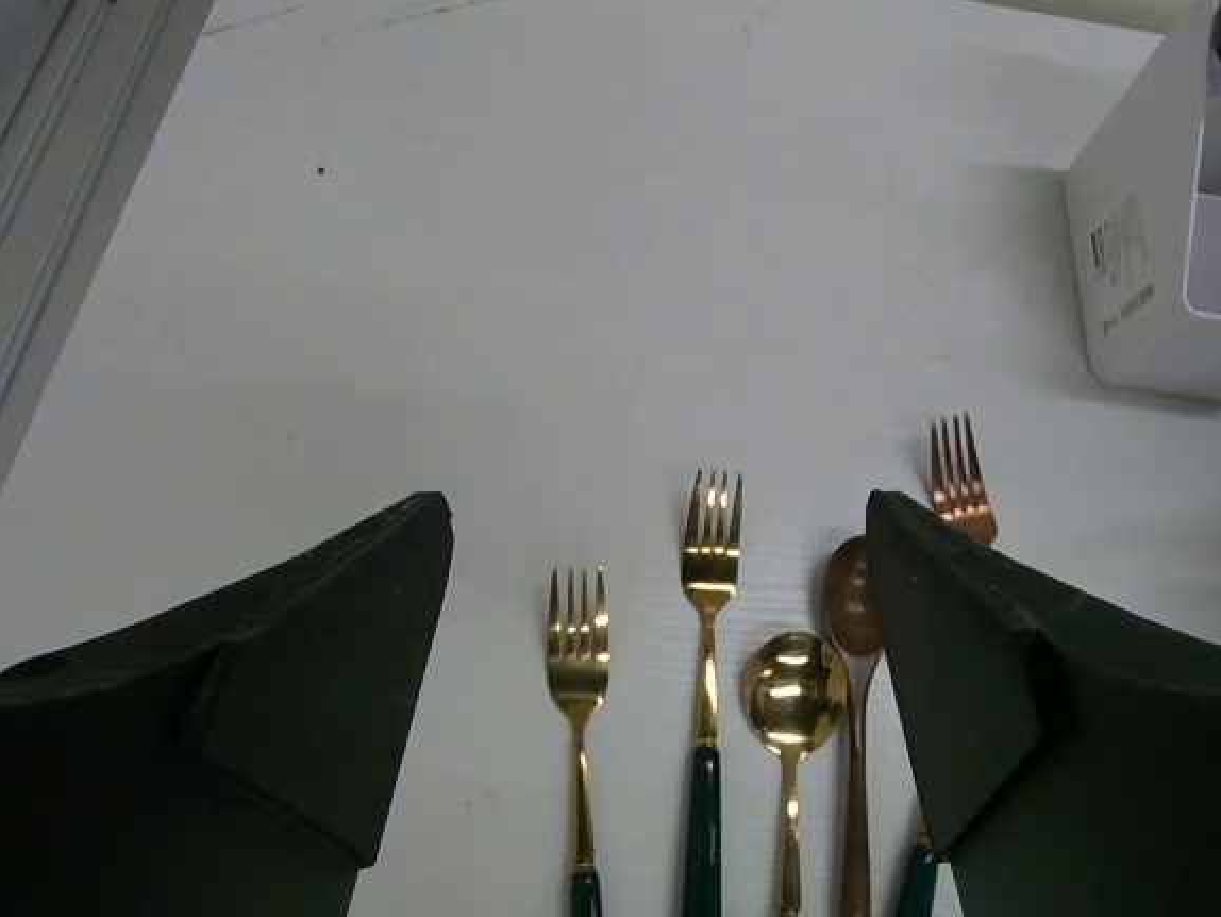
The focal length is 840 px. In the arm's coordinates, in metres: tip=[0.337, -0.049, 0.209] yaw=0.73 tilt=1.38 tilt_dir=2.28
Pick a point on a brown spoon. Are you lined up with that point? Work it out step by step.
Brown spoon: at (845, 598)
Spot straight below the gripper: (596, 694)
Error right in the picture: about 0.100 m
Error up in the picture: about 0.038 m
Picture right, in the arm's axes = (cos(yaw), sin(yaw)) = (cos(0.73), sin(0.73)) = (0.745, 0.667)
Picture up, in the arm's axes = (-sin(yaw), cos(yaw)) = (-0.667, 0.745)
Move = error right * picture right + error up * picture up = 0.100 * (0.745, 0.667) + 0.038 * (-0.667, 0.745) = (0.049, 0.095) m
New position = tip + move = (0.337, -0.049) + (0.049, 0.095) = (0.386, 0.046) m
Length of the move = sqrt(0.049^2 + 0.095^2) = 0.107 m
Lined up (within 0.02 m)? 0.107 >= 0.02, so no
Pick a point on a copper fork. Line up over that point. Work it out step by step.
Copper fork: at (960, 496)
Spot straight below the gripper: (596, 694)
Error right in the picture: about 0.160 m
Error up in the picture: about 0.089 m
Picture right, in the arm's axes = (cos(yaw), sin(yaw)) = (cos(0.73), sin(0.73)) = (0.745, 0.667)
Picture up, in the arm's axes = (-sin(yaw), cos(yaw)) = (-0.667, 0.745)
Move = error right * picture right + error up * picture up = 0.160 * (0.745, 0.667) + 0.089 * (-0.667, 0.745) = (0.060, 0.173) m
New position = tip + move = (0.337, -0.049) + (0.060, 0.173) = (0.397, 0.124) m
Length of the move = sqrt(0.060^2 + 0.173^2) = 0.183 m
Lined up before the move (within 0.02 m)? 0.183 >= 0.02, so no
